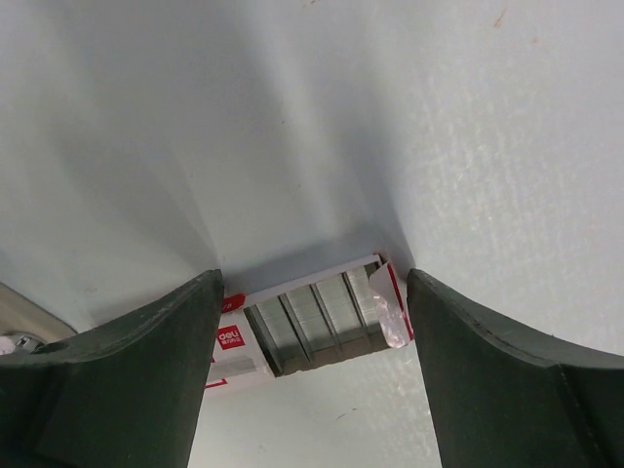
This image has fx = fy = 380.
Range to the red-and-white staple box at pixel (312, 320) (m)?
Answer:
0.159 m
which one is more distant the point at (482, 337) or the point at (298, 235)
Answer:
The point at (298, 235)
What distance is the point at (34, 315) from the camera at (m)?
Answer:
0.157 m
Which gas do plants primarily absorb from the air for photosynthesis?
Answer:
Plants primarily absorb carbon dioxide from the air for photosynthesis.
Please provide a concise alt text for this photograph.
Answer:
A small, partly open box with grey strips inside sits between two black gripper fingers above a pale surface.
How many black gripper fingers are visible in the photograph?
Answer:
Two black gripper fingers are visible.
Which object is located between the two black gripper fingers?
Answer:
A small, partly open white and red box is between the two black gripper fingers.
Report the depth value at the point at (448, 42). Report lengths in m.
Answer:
0.117 m
